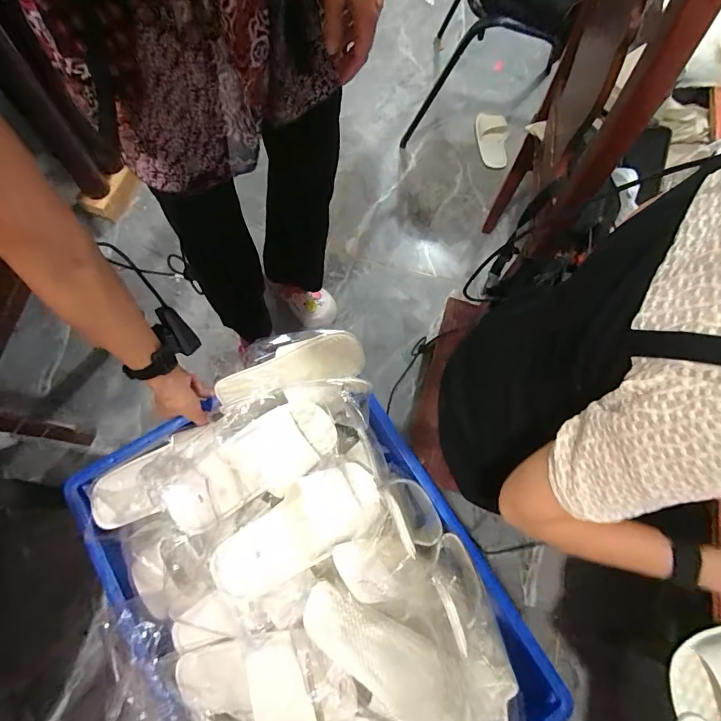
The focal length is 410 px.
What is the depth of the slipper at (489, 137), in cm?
138.6
